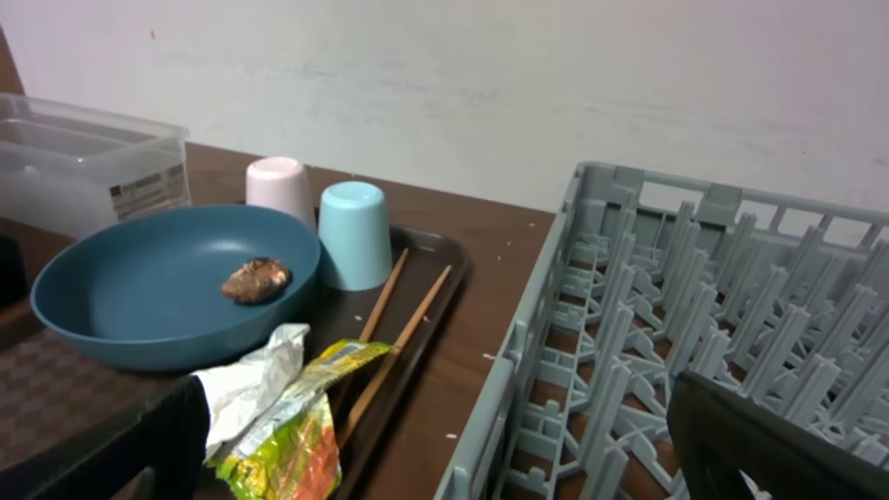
1. Sliding the camera sideways to get the white tissue at (245, 384) out of the shot quickest, which way should it move, right or left? Answer in JSON.
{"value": "right"}
2. To find the large dark blue plate at (128, 297) in a copy of this photo flipped top-to-bottom, should you look on the right or left? Answer in JSON.
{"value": "left"}
3. To get closer to the white tissue at (245, 384), which way should the gripper slide sideways in the camera's view, right or left? Answer in JSON.
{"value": "left"}
